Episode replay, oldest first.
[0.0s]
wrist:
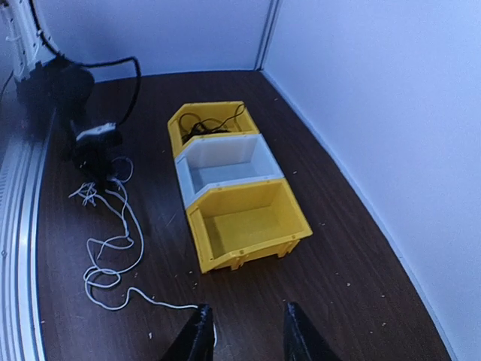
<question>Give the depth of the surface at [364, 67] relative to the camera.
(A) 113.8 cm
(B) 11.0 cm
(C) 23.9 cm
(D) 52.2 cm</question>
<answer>D</answer>
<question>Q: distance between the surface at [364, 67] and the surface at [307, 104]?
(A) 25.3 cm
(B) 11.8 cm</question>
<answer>A</answer>
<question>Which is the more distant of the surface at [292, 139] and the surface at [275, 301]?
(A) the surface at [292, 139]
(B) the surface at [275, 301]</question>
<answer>A</answer>
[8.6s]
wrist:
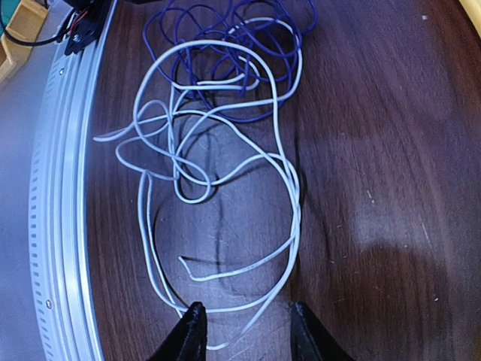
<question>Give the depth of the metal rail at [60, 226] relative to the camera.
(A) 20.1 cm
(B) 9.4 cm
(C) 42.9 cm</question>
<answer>A</answer>
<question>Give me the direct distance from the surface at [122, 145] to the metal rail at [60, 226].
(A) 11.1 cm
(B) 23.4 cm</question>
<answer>A</answer>
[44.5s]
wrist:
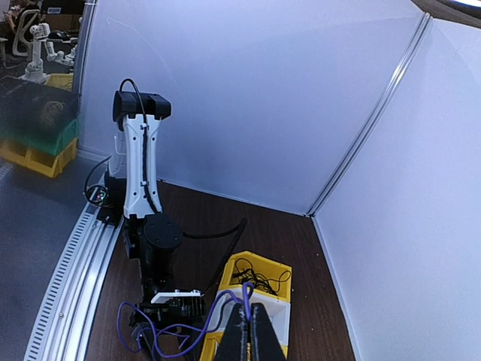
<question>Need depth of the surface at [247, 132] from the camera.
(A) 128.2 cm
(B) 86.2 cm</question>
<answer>B</answer>
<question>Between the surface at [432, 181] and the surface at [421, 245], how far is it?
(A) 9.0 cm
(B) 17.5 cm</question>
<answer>B</answer>
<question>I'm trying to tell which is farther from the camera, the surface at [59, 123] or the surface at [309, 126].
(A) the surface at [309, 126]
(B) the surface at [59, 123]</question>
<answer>A</answer>
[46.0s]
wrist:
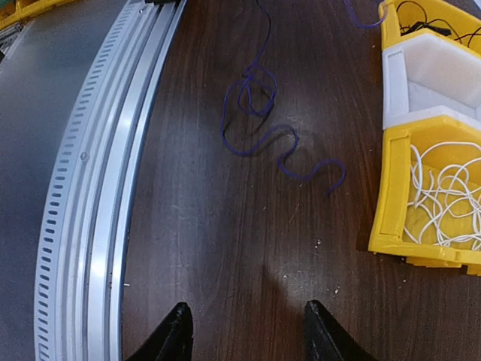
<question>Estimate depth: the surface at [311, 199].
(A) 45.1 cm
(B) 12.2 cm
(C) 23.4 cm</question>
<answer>C</answer>
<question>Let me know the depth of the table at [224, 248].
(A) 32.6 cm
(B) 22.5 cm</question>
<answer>B</answer>
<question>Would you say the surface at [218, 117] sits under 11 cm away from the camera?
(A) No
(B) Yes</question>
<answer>A</answer>
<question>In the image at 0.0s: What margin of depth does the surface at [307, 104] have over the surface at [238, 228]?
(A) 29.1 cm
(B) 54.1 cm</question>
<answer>A</answer>
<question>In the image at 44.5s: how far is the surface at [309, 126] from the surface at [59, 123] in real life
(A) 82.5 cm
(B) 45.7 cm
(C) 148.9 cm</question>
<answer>A</answer>
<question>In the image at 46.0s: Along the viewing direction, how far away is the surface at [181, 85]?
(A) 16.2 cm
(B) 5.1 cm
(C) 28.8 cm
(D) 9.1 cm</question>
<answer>C</answer>
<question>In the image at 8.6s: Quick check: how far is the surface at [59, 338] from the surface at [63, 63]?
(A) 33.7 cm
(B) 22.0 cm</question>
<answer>A</answer>
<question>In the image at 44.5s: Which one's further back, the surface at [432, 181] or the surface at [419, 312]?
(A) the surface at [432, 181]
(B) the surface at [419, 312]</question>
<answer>A</answer>
